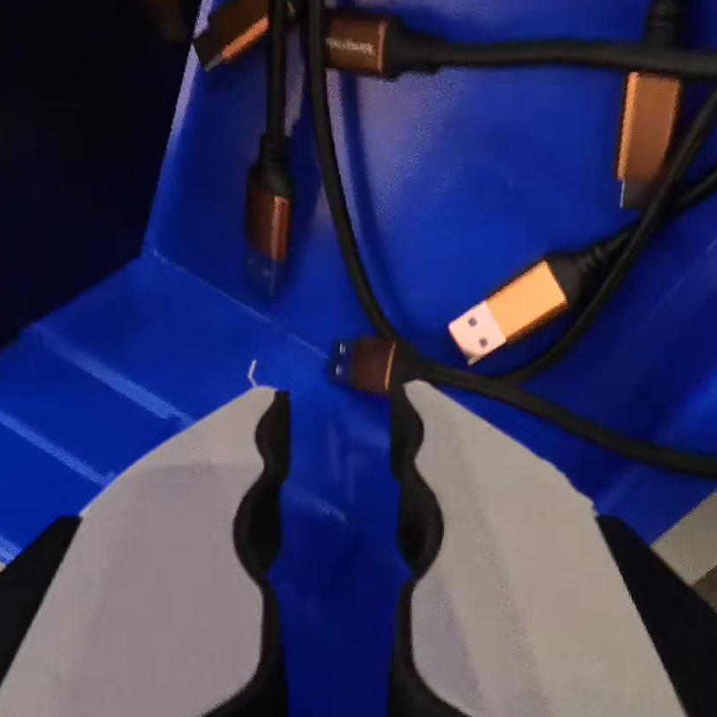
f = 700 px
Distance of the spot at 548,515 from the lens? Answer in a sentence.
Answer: Its depth is about 3.6 inches.
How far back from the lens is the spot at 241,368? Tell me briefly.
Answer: Depth: 7.6 inches.
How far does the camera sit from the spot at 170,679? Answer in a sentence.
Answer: The depth is 2.7 inches.
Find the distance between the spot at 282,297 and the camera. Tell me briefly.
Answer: Somewhere near 8.1 inches.
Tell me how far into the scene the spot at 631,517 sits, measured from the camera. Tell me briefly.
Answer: 5.5 inches from the camera.
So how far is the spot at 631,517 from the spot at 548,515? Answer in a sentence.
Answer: That's roughly 2.3 inches.
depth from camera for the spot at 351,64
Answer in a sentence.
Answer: The camera is 6.3 inches from the spot at 351,64.
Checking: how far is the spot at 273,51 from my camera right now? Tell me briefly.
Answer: About 6.4 inches from the camera.
